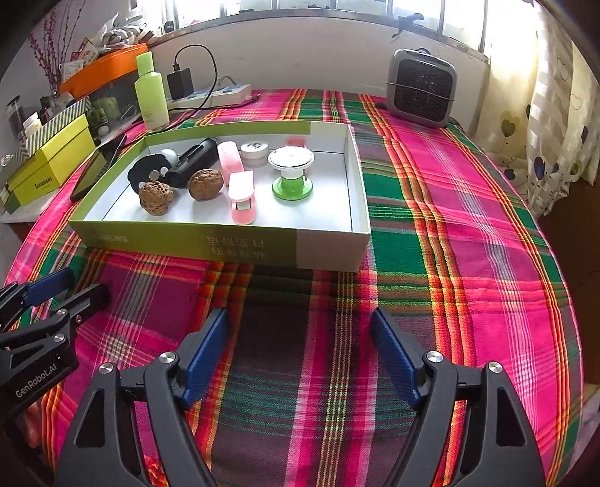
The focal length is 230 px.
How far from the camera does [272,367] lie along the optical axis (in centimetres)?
10.6

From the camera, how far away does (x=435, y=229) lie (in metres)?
0.16

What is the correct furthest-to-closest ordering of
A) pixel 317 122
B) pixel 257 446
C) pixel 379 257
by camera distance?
pixel 317 122, pixel 379 257, pixel 257 446

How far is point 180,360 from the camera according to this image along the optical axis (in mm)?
70

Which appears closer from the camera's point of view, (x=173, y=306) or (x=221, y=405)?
(x=221, y=405)

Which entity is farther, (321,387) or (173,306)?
(173,306)

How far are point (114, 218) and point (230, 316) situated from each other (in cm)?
16.6

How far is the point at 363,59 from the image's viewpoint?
0.41 metres

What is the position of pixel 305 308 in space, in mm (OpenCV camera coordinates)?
(4, 32, 126)

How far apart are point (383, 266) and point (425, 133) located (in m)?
0.29

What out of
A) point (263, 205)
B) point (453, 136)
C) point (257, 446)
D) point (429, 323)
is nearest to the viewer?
point (257, 446)

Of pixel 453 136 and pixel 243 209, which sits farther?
pixel 453 136

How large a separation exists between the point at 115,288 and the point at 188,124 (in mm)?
297

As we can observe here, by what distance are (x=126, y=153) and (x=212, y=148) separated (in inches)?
4.27

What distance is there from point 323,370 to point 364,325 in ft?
0.11

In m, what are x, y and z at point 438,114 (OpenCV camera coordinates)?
(0.236, -0.231, 0.284)

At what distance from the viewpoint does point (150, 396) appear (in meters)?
0.05

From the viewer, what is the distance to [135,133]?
333 millimetres

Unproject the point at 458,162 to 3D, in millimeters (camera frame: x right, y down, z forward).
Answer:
(217, -121, 240)

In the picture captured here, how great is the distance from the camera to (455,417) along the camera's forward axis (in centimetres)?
7.9

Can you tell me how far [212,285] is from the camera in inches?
5.28

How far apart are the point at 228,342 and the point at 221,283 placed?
38mm

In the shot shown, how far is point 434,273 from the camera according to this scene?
0.14 metres
